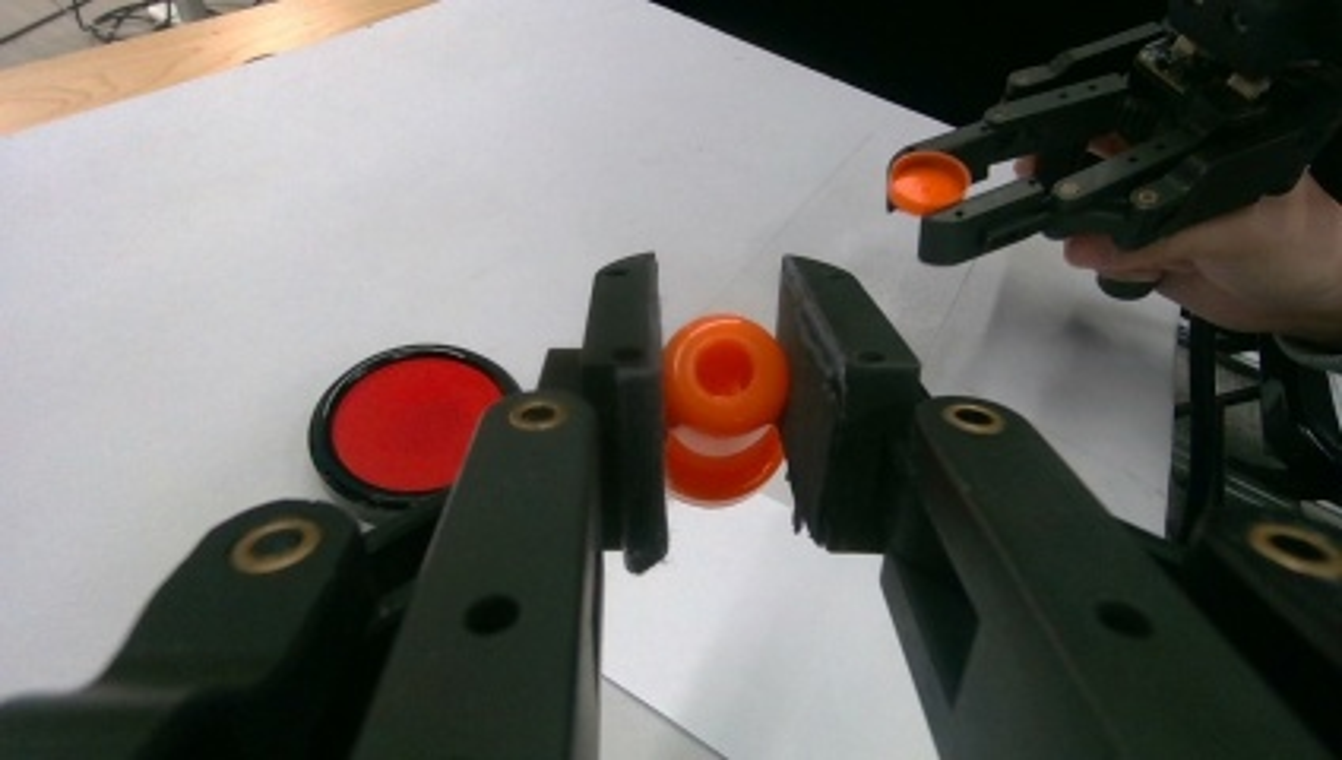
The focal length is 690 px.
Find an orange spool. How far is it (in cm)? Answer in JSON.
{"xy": [723, 362], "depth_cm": 10.3}
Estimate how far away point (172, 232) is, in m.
0.279
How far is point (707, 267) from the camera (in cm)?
32.3
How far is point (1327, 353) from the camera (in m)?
0.282
